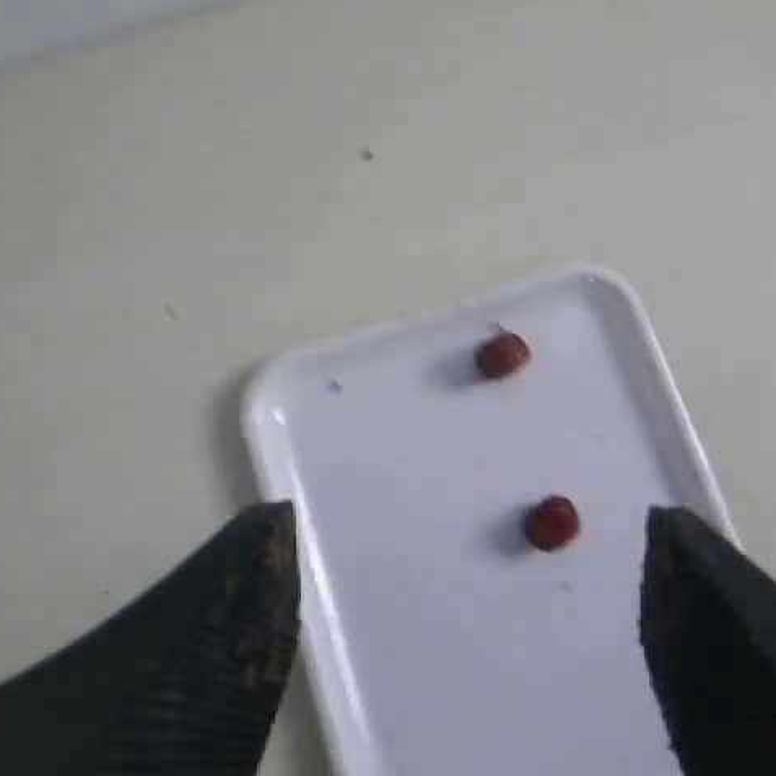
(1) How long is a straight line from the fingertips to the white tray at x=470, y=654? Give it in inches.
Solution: The white tray at x=470, y=654 is 10 inches away.
